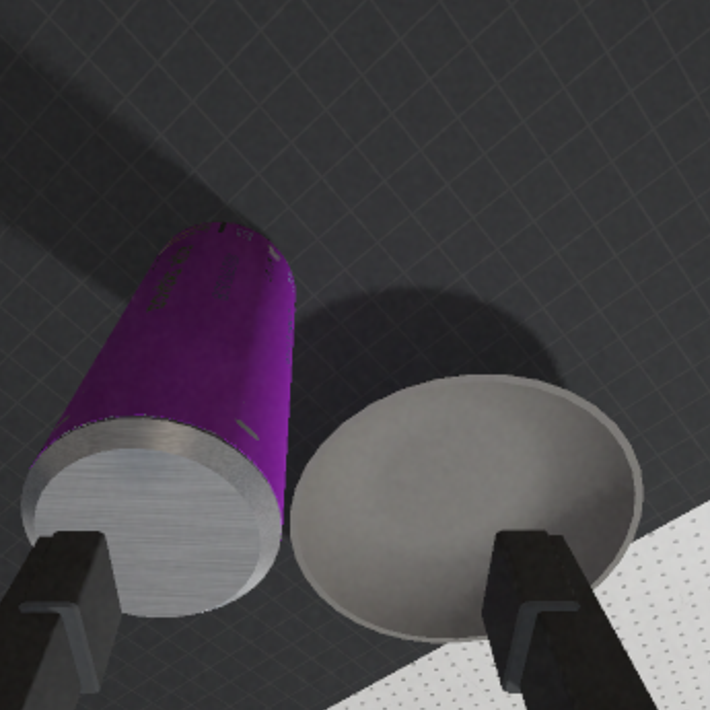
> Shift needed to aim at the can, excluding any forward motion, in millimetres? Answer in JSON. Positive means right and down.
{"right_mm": -22, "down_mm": -14}
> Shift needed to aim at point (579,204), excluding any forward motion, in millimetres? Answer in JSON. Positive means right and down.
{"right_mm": 95, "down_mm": -20}
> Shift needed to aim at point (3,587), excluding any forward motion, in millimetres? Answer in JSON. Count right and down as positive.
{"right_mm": -149, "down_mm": 167}
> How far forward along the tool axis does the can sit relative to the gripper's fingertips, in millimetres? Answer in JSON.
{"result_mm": 22}
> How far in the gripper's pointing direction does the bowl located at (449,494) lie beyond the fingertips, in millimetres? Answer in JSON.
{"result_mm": 148}
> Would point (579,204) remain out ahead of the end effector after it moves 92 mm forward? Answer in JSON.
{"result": true}
